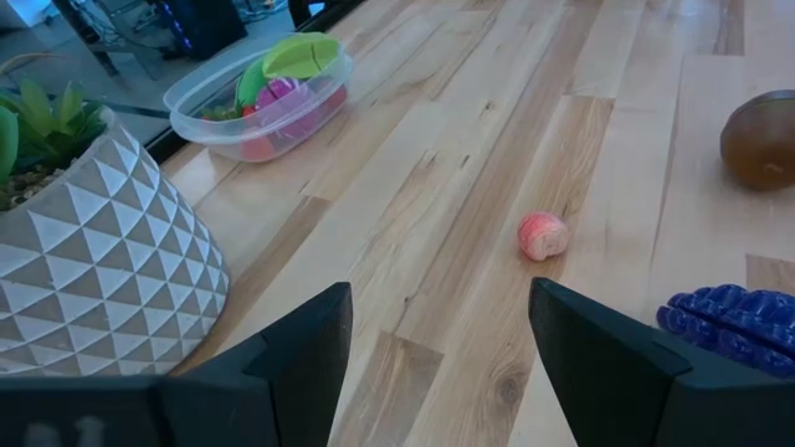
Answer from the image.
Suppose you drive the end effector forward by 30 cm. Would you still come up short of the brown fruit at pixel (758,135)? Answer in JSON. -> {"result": false}
